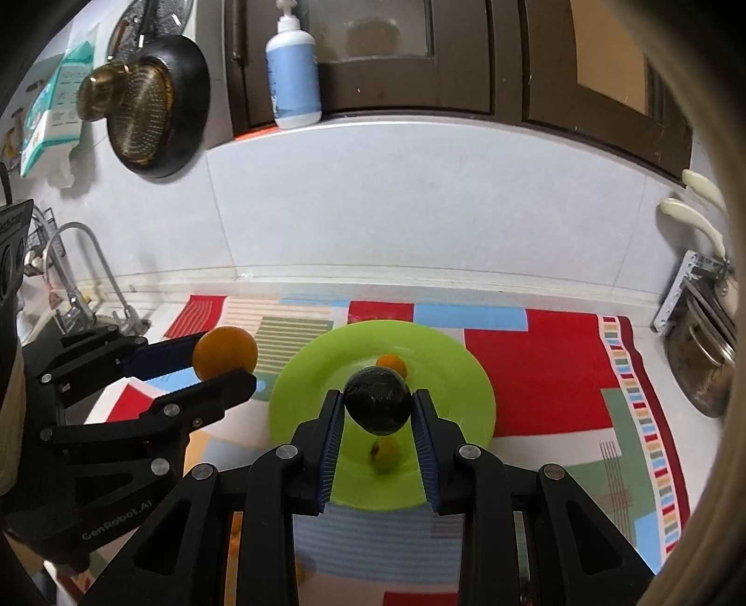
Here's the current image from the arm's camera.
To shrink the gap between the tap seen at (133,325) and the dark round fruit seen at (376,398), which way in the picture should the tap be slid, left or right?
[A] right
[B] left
A
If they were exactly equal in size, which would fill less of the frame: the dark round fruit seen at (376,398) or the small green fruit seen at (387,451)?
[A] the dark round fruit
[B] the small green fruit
B
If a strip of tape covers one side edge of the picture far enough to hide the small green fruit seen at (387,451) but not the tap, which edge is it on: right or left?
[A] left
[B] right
B
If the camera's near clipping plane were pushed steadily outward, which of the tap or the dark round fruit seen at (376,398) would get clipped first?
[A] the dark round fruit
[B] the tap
A
